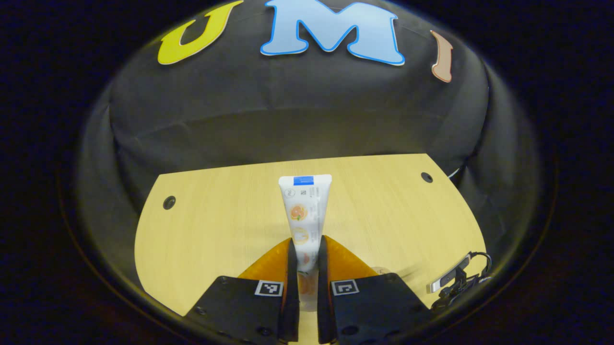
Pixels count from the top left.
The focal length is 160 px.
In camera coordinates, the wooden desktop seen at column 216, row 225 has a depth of 311 mm.
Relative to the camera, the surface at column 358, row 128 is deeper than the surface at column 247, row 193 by 62 mm.
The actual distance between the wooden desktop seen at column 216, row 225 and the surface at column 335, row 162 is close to 425 mm.
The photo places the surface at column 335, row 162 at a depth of 510 mm.
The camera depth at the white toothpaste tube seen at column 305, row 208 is 102 mm.
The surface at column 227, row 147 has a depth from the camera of 457 mm.
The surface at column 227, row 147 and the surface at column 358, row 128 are 444 mm apart.
